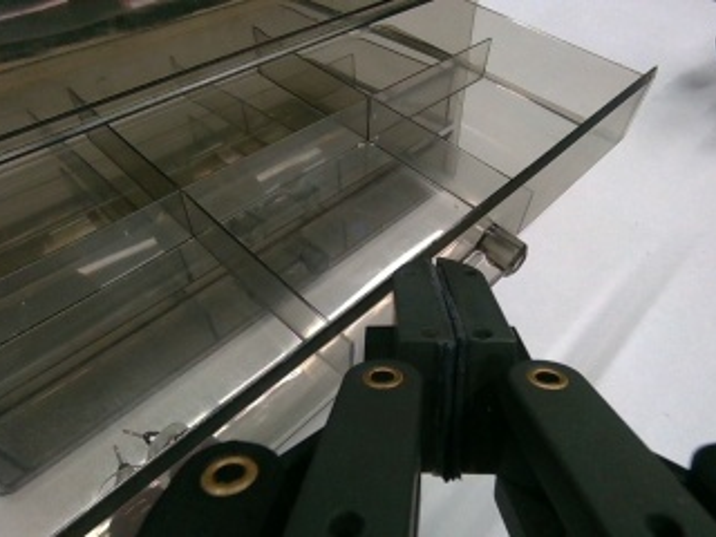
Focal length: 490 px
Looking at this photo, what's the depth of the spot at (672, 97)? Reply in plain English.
From the viewpoint of this photo, the spot at (672, 97) is 0.342 m away.

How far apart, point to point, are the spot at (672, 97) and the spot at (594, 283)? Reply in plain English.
The real-world distance between the spot at (672, 97) and the spot at (594, 283) is approximately 0.217 m.

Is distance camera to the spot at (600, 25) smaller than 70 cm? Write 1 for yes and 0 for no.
1

